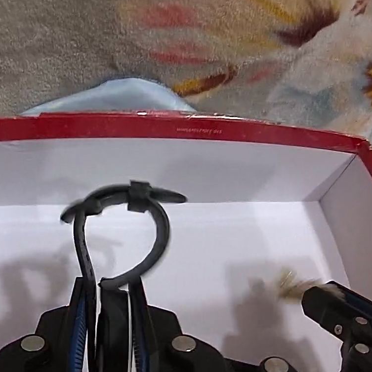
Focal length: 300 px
In the real scene, the point at 158,115 and the point at 54,53 are separated by 9.3 cm, point to point.
In the real scene, the point at 266,154 and the point at 358,176 are separated by 10.1 cm, point to point.
In the real scene, the point at 257,32 and the point at 113,47 are separated by 10.7 cm, point to point.
Of the point at 358,176 and the point at 158,115, the shallower in depth is the point at 158,115.
